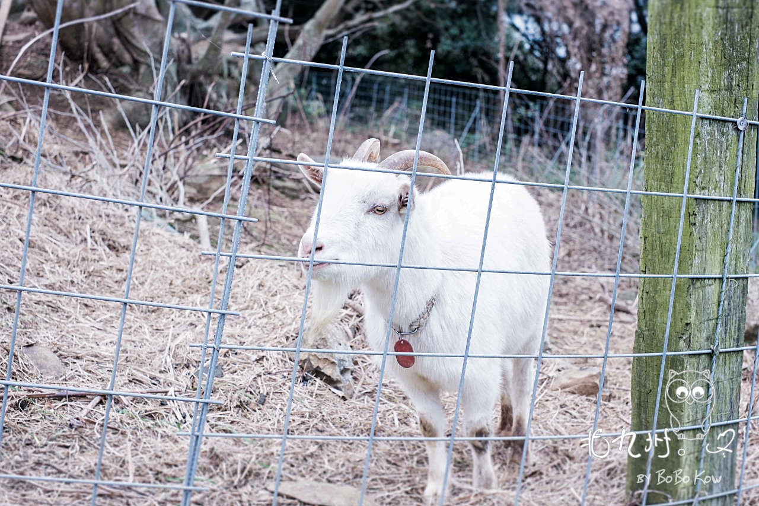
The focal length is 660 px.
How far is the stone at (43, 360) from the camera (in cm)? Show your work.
Endpoints: (32, 345), (58, 376)
Real span ≈ 20.1 cm
Apparent span = sqrt((58 - 32)^2 + (376 - 345)^2) = 40 px
Depth = focal length * real span / apparent span = 660 * 20.1 / 40 = 331.7 cm
